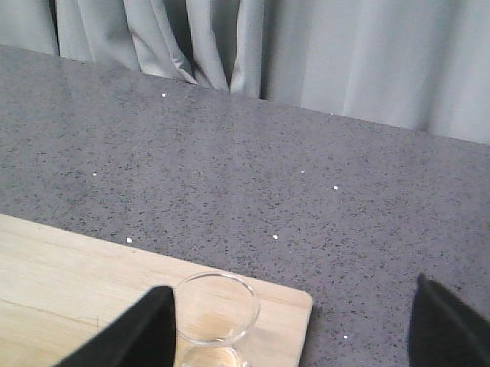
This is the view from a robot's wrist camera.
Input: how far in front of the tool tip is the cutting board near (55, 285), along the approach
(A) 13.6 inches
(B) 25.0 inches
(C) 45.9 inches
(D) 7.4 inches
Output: D
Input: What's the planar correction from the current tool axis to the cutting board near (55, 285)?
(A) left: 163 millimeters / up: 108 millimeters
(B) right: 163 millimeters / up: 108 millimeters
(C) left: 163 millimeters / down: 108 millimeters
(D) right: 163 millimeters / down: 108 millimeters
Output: C
